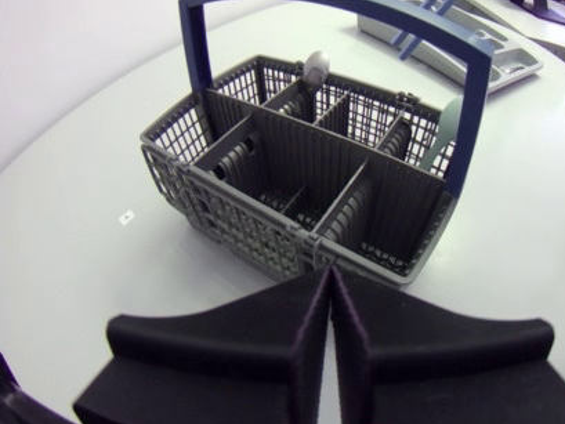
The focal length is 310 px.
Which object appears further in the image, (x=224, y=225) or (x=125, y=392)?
(x=224, y=225)

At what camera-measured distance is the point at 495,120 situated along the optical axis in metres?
0.37

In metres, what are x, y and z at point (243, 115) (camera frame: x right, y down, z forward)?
(-0.032, -0.077, 0.242)

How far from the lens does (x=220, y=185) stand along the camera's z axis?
0.19 m

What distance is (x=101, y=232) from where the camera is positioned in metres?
0.32

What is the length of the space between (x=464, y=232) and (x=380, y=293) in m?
0.26

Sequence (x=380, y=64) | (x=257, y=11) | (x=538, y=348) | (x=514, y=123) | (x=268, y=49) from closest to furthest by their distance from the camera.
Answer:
(x=538, y=348), (x=514, y=123), (x=380, y=64), (x=268, y=49), (x=257, y=11)

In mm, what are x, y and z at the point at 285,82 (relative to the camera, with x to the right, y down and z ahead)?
(0, -126, 287)

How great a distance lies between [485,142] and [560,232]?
16.0cm

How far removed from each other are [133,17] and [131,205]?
1.472 feet

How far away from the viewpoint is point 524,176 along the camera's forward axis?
309 mm

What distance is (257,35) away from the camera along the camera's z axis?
1.965 ft

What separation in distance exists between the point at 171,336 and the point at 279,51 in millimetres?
589

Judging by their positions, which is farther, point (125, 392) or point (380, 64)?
point (380, 64)

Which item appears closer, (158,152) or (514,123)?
(158,152)

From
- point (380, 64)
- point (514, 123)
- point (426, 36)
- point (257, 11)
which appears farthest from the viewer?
point (257, 11)

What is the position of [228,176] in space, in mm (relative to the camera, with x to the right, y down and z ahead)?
(-41, -27, 234)

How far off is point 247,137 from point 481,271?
244 millimetres

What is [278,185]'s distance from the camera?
0.905 ft

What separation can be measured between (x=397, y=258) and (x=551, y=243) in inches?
7.90

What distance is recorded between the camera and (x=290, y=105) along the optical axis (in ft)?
0.84

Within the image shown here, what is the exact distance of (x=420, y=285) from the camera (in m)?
0.25

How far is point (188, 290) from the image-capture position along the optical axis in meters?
0.28
